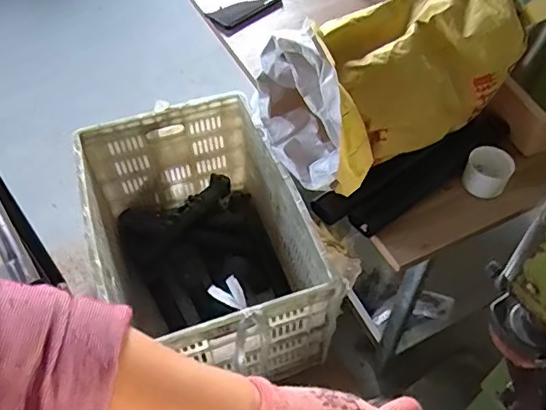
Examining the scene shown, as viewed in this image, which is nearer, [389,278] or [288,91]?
[288,91]

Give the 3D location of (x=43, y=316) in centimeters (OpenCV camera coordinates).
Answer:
(-12.8, 6.2, 29.4)

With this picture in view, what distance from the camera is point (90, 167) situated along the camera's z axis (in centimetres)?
148.9

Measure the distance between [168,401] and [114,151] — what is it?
50.07 inches

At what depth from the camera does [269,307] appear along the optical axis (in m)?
1.069

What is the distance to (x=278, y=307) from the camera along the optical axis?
108.1 cm

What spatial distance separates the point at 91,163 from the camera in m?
1.477

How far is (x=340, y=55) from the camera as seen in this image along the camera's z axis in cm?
71.4

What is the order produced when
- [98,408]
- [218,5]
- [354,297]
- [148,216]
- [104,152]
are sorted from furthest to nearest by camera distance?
[148,216], [104,152], [354,297], [218,5], [98,408]

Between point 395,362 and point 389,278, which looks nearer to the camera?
point 395,362

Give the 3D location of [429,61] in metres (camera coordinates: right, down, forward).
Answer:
(0.213, -0.196, 0.720)

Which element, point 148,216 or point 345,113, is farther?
point 148,216

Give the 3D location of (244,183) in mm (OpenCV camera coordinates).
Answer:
(-92, -69, 1715)

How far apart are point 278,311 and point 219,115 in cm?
64.9

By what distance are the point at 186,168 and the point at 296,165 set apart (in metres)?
0.903

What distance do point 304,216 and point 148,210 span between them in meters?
0.634

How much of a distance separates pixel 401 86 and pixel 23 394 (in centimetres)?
57.2

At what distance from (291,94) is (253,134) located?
0.784m

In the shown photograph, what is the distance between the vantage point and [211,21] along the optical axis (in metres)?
1.089

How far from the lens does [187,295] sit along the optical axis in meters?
1.532

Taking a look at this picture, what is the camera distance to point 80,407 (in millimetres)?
281

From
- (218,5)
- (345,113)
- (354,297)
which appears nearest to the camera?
(345,113)

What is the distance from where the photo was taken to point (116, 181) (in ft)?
5.146
